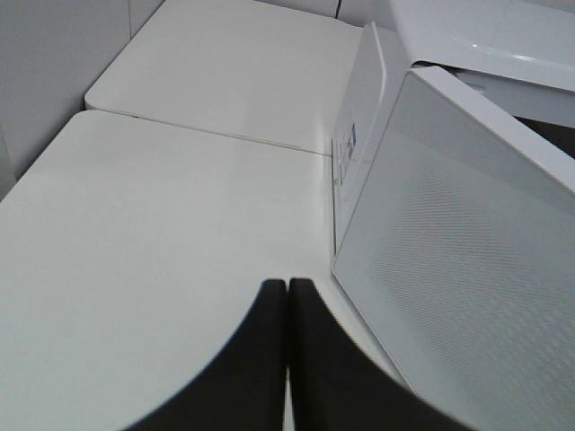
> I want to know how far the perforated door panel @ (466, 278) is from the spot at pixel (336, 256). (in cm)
around 16.7 cm
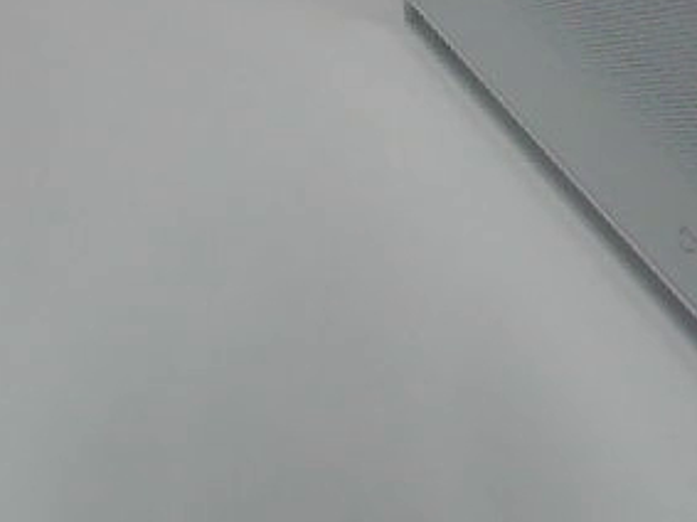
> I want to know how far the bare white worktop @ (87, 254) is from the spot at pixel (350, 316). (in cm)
around 8.7 cm
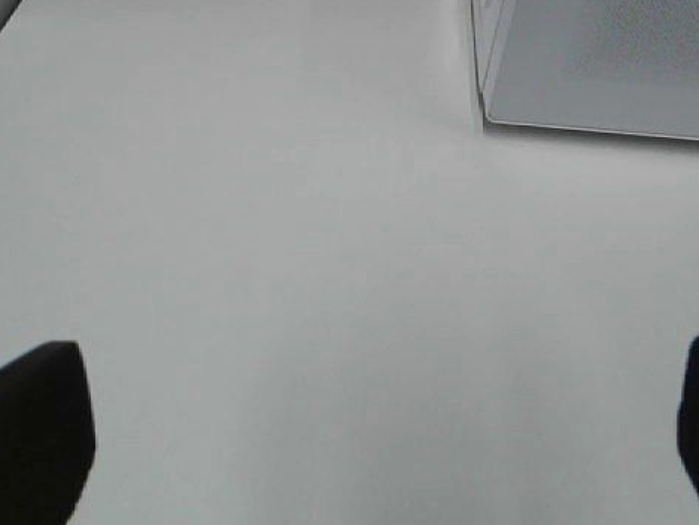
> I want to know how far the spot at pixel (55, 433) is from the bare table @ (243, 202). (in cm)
around 36.2 cm
